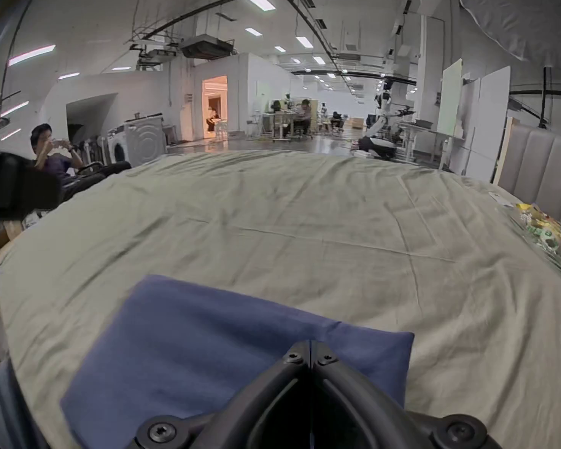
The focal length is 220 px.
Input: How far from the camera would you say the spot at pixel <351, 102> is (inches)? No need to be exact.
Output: About 239in from the camera.
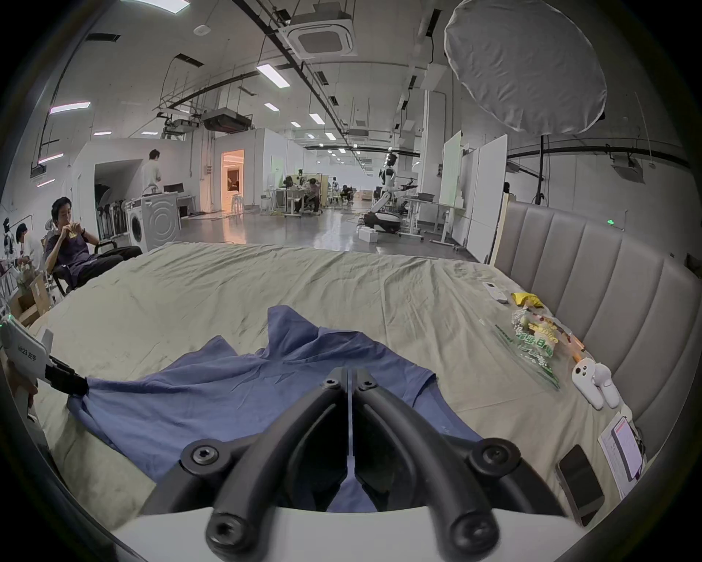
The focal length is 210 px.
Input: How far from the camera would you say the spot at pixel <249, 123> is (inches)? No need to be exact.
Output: About 205in from the camera.
